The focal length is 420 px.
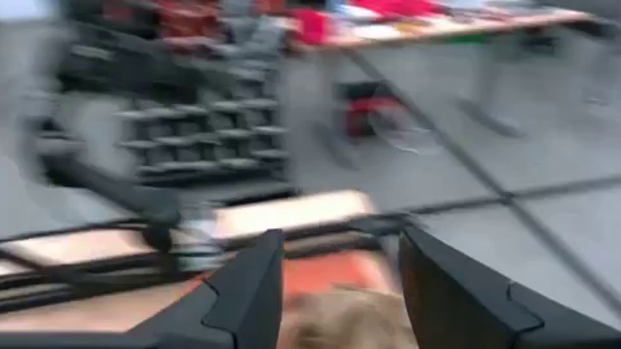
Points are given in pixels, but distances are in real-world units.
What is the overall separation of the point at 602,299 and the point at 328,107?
1.863m

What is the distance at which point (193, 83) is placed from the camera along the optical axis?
507mm

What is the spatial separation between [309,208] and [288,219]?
57mm

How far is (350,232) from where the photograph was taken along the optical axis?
78.0cm

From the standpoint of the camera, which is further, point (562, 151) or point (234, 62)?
point (562, 151)

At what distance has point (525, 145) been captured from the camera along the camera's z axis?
282.0 centimetres

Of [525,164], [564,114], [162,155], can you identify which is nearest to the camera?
[162,155]

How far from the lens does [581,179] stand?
2467 mm

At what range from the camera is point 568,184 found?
2.420 meters

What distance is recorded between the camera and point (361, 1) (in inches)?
99.15

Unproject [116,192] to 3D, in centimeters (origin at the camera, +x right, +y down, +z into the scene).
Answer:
(-31.1, 2.9, 65.8)

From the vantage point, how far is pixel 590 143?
111.33 inches

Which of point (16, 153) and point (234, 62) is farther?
point (16, 153)

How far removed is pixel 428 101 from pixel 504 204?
1397 mm

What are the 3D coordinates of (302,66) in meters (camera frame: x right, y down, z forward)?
(-0.084, -1.095, 4.268)

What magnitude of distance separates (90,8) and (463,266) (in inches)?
21.89

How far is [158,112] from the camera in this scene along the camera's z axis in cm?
218.2

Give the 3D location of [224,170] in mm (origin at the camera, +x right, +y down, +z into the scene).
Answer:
(-497, -22, 2411)

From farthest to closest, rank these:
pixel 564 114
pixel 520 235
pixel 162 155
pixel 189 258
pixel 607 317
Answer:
pixel 564 114
pixel 162 155
pixel 520 235
pixel 607 317
pixel 189 258

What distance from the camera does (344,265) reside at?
723 millimetres

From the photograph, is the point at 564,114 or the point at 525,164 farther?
the point at 564,114

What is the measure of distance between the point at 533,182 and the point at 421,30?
108.7 centimetres

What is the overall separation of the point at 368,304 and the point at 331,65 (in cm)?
237.5
